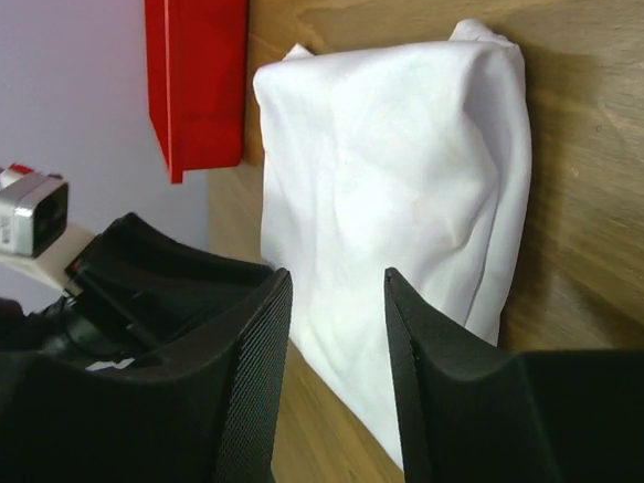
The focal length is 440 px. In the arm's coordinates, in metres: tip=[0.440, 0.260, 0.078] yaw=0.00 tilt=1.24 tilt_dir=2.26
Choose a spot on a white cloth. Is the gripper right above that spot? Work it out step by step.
White cloth: pixel (398, 167)
Going straight down, the gripper lands at: (423, 267)
Gap right in the image ≈ -0.014 m
Gap up in the image ≈ 0.039 m
Image right, in the arm's axes = (cos(yaw), sin(yaw)) = (cos(0.00), sin(0.00)) = (1.000, 0.000)
Image up, in the arm's axes = (-sin(yaw), cos(yaw)) = (0.000, 1.000)
Move = gap right × image right + gap up × image up = -0.014 × (1.000, 0.000) + 0.039 × (0.000, 1.000) = (-0.014, 0.039) m
New position = tip + move = (0.440, 0.260) + (-0.014, 0.039) = (0.426, 0.299) m
Distance to move = √((-0.014)² + 0.039²) = 0.041 m
Lined up (within 0.02 m)? 0.041 ≥ 0.02, so no
